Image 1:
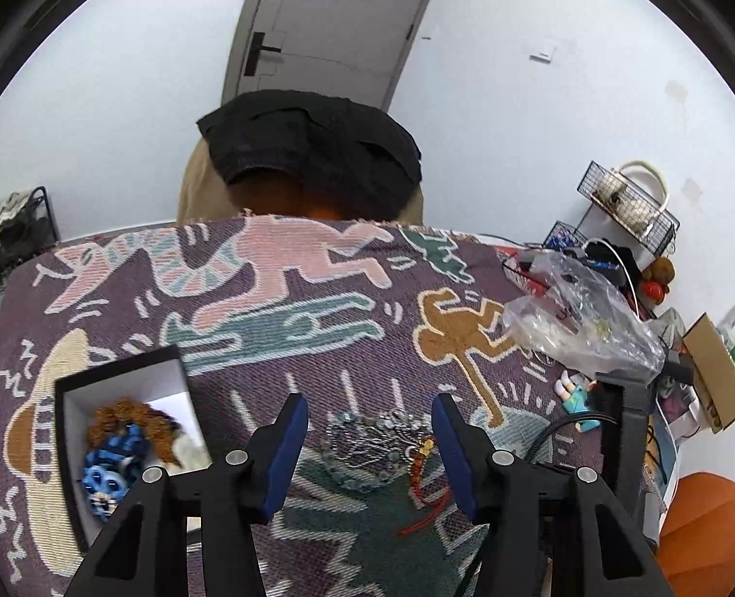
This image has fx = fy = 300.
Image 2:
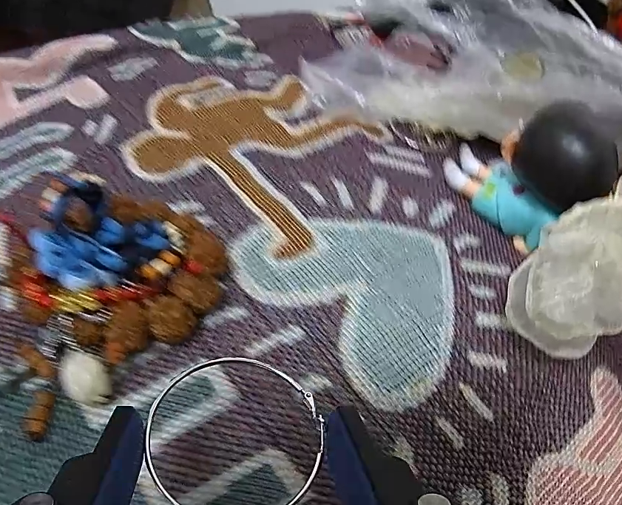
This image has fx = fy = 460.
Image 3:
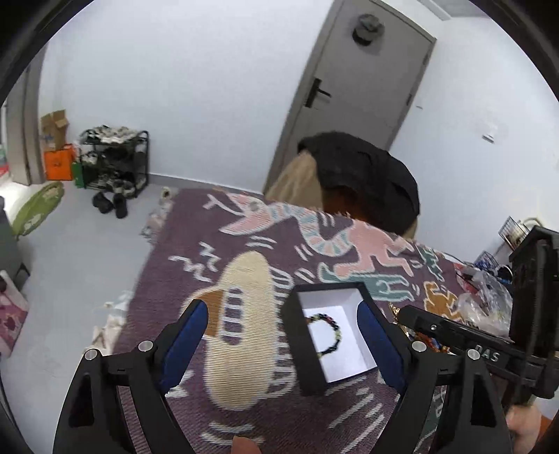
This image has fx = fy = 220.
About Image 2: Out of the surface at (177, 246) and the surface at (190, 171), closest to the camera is the surface at (177, 246).
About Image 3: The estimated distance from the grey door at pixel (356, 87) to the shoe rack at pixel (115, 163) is 73.2 in.
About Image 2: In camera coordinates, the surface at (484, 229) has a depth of 10.2 in.
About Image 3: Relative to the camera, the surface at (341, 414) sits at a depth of 7.1 in.
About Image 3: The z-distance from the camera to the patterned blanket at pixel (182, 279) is 9.9 in.
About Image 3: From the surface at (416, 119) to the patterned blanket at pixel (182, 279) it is 70.4 in.
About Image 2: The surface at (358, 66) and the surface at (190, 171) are 6.4 in apart.
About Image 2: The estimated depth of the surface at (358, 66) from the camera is 12.9 in.
